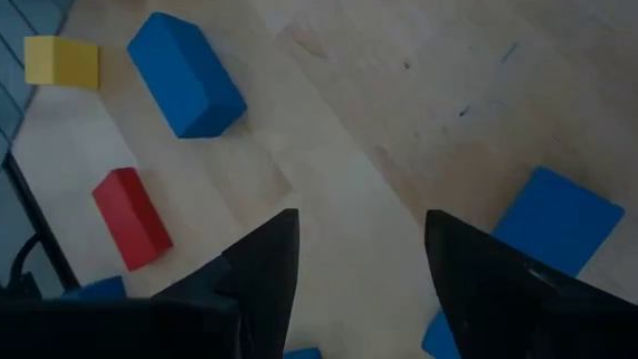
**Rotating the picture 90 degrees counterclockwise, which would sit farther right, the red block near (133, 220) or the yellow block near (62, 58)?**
the red block

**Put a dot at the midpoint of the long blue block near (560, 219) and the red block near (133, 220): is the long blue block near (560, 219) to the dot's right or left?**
right

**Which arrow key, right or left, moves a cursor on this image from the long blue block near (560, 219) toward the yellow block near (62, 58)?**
left

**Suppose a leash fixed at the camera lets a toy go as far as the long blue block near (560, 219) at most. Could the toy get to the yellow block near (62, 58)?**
no

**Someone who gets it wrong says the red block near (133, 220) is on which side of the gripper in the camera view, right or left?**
right

